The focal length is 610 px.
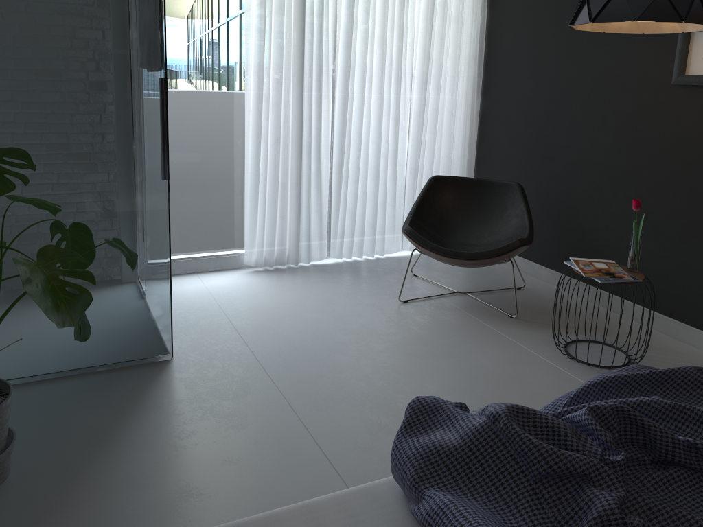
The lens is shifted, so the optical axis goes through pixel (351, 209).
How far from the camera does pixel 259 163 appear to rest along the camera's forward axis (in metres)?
3.92

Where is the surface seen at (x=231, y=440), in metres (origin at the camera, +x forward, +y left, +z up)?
(2.19, 0.43, -0.84)

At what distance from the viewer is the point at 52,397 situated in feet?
7.98

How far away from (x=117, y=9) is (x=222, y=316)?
5.47ft

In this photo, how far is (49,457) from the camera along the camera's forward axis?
6.76ft

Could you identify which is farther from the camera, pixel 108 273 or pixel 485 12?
pixel 485 12

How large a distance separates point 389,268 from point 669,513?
3166mm

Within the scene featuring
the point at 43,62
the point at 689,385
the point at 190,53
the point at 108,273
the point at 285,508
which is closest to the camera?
the point at 285,508

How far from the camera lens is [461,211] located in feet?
13.2

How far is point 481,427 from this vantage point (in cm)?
121

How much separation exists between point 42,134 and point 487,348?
2.24 metres

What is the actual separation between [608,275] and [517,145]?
1654mm

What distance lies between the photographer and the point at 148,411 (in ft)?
7.75

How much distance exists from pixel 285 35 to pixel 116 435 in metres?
2.61

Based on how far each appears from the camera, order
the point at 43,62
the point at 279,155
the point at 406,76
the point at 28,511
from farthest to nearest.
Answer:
the point at 406,76 > the point at 279,155 > the point at 43,62 > the point at 28,511

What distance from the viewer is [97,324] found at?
262 cm

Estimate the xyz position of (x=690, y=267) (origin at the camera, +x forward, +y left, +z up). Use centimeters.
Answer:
(316, -177, -30)

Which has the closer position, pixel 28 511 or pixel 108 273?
pixel 28 511

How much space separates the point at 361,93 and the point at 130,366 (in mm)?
2335

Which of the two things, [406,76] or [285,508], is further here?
[406,76]

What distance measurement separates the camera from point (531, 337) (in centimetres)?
320

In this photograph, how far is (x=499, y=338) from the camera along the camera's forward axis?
10.4ft

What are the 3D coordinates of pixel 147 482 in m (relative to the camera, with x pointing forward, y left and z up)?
(1.96, 0.66, -0.88)
